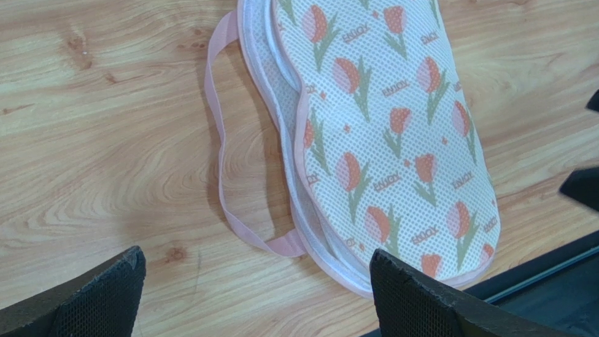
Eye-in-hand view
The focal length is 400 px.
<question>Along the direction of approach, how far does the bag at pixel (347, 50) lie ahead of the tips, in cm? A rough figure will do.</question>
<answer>Roughly 21 centimetres ahead of the tips.</answer>
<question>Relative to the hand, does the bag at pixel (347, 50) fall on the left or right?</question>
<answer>It's right for the bag at pixel (347, 50).</answer>
